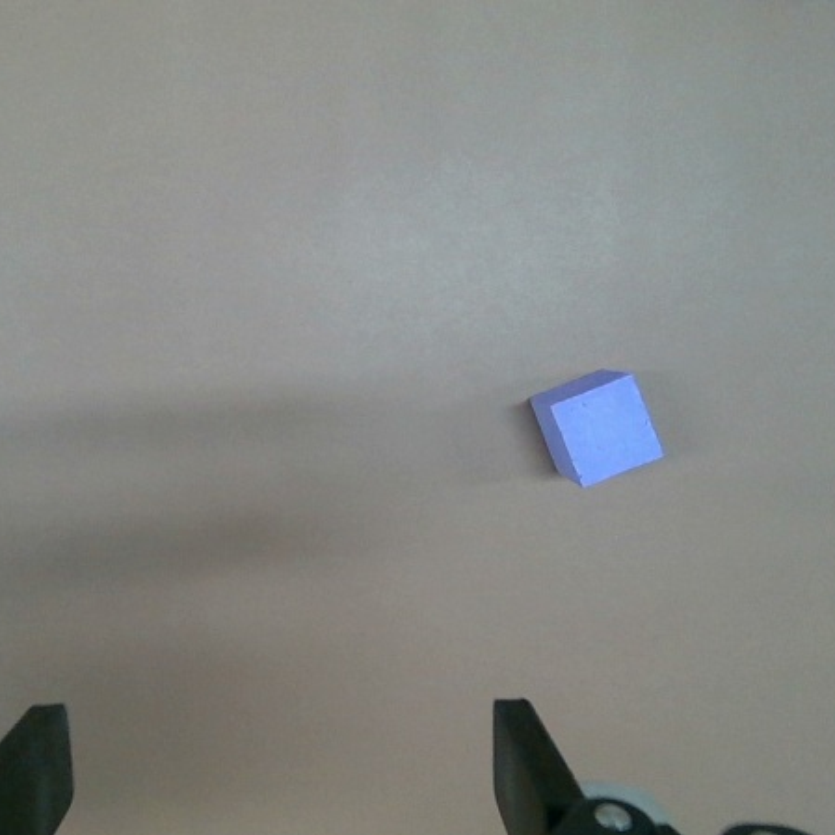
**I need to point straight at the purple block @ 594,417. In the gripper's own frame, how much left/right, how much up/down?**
Right by 7.4 inches / up by 1.7 inches.

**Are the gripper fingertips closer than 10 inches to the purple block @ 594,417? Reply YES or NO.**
NO.

